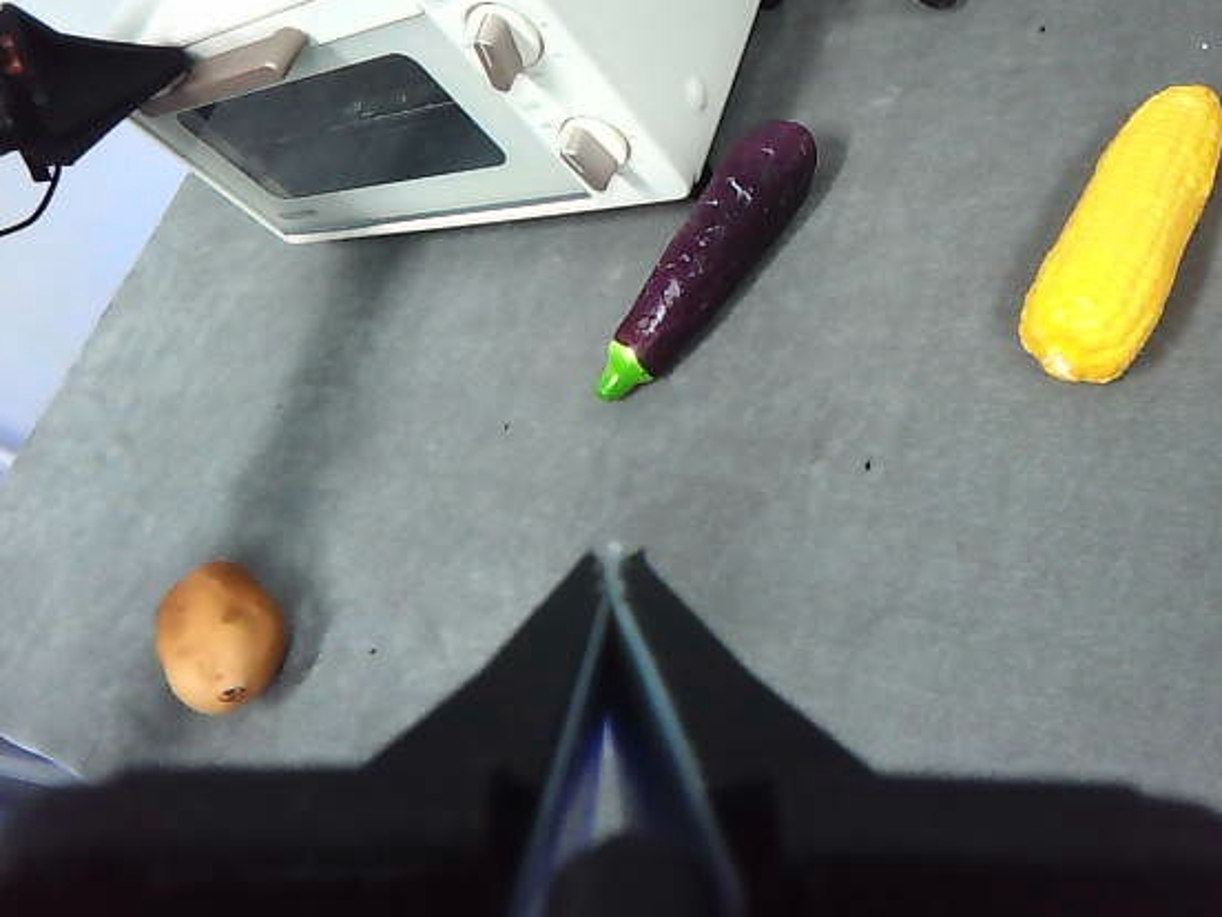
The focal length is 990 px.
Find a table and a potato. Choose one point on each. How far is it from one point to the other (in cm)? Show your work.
Table: at (824, 521), depth ≈ 41.7 cm
Potato: at (222, 634), depth ≈ 51.6 cm
Gap in the image plane ≈ 29.9 cm
Depth gap = 51.6 − 41.7 = 9.9 cm
Distance = √(gap in the image plane² + depth gap²) = √(29.9² + 9.9²) = 31.5 cm
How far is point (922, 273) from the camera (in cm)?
45.2
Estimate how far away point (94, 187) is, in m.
1.411
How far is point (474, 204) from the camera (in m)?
0.605
